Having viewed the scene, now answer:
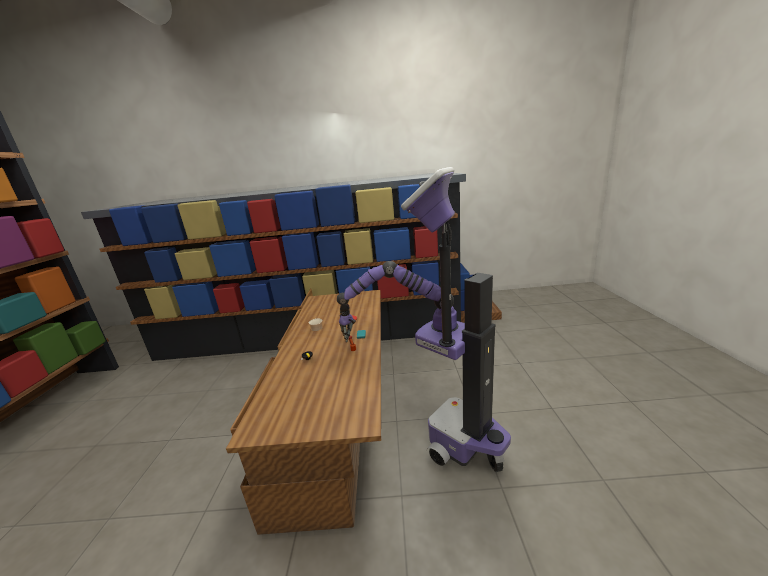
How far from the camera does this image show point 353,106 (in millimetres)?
3808

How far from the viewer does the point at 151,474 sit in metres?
2.223

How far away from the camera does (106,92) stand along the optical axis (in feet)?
12.217

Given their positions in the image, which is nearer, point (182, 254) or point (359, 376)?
point (359, 376)

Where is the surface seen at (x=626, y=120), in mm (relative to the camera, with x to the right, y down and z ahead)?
(2861, -1976, 3746)

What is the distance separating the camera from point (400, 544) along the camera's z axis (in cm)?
166.6

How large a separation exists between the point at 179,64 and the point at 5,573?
178.67 inches

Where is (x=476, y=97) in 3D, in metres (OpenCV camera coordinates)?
(1.105, -2.275, 3.791)

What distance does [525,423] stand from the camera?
2.333 m

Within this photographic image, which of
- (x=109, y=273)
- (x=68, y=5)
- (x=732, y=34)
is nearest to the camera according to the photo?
(x=732, y=34)

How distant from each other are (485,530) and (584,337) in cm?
237.4

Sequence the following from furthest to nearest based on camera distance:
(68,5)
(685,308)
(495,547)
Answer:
1. (68,5)
2. (685,308)
3. (495,547)

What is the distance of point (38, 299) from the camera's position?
283.3 centimetres

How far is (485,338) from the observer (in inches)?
67.82

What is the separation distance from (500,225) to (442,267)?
3.132 metres

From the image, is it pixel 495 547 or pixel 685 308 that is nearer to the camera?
pixel 495 547

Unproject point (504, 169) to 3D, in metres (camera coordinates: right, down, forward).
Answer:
(1.550, -1.524, 4.083)

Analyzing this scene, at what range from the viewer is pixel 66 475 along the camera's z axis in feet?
7.492

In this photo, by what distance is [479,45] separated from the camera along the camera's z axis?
3.608 m

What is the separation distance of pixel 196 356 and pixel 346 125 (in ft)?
10.740

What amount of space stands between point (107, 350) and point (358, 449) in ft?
10.477

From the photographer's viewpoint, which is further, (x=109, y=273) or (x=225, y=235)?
(x=109, y=273)

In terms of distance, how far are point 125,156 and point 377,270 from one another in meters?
4.143
